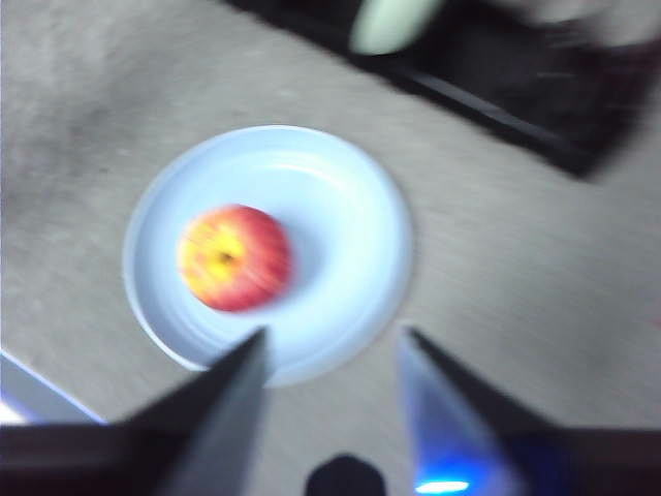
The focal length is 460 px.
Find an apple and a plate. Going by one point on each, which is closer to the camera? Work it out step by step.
Apple: pixel (234, 252), depth ≈ 28.2 cm
Plate: pixel (338, 206), depth ≈ 36.3 cm
Depths: 28.2 < 36.3
Answer: apple
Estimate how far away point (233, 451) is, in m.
0.094
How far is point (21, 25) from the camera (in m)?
0.445
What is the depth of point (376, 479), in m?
0.303
